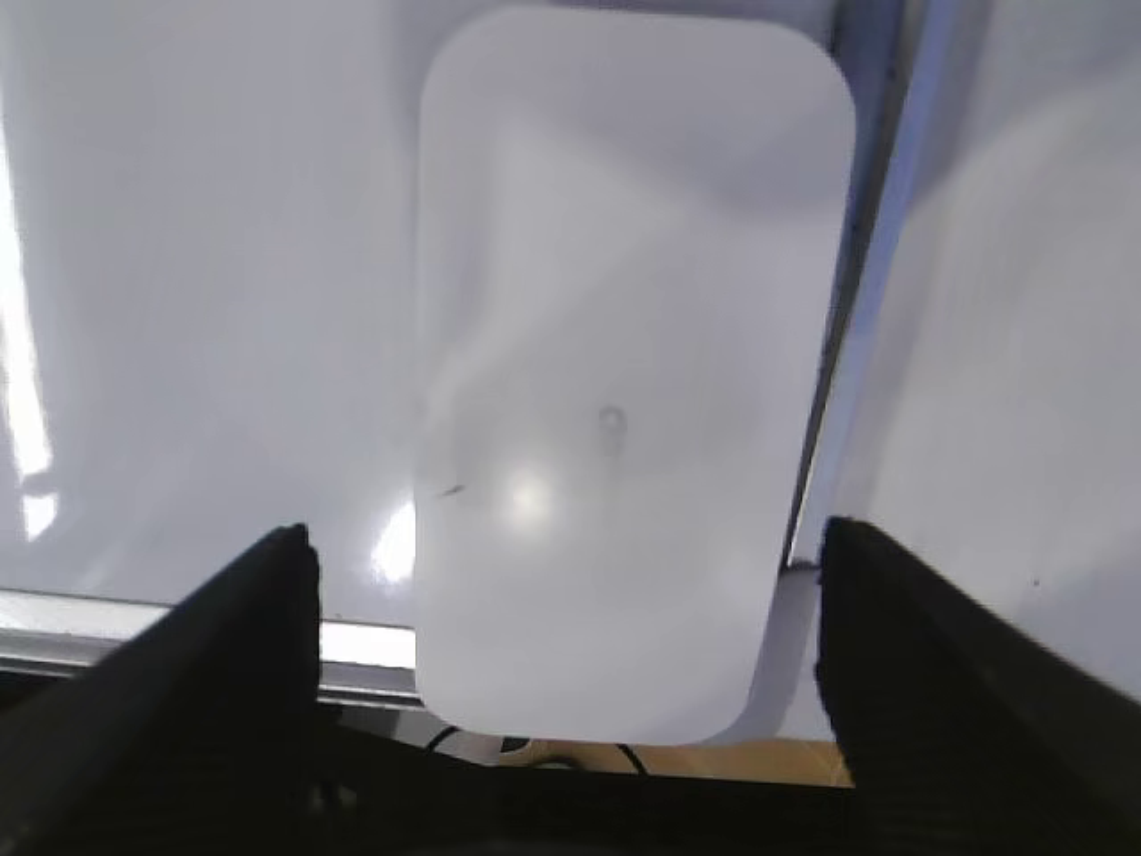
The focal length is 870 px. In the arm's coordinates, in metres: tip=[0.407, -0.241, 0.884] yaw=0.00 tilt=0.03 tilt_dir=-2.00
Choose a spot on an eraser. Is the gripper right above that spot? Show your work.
Eraser: pixel (623, 355)
Spot straight below the gripper: (565, 489)
Gap right in the image ≈ 0.009 m
Gap up in the image ≈ 0.023 m
Image right, in the arm's axes = (cos(yaw), sin(yaw)) = (cos(0.00), sin(0.00)) = (1.000, 0.000)
Image up, in the arm's axes = (-sin(yaw), cos(yaw)) = (0.000, 1.000)
Move = gap right × image right + gap up × image up = 0.009 × (1.000, 0.000) + 0.023 × (0.000, 1.000) = (0.009, 0.023) m
Target = tip + move = (0.407, -0.241) + (0.009, 0.023) = (0.416, -0.218) m
Length of the move = √(0.009² + 0.023²) = 0.025 m
Lined up (within 0.02 m)? 0.025 ≥ 0.02, so no
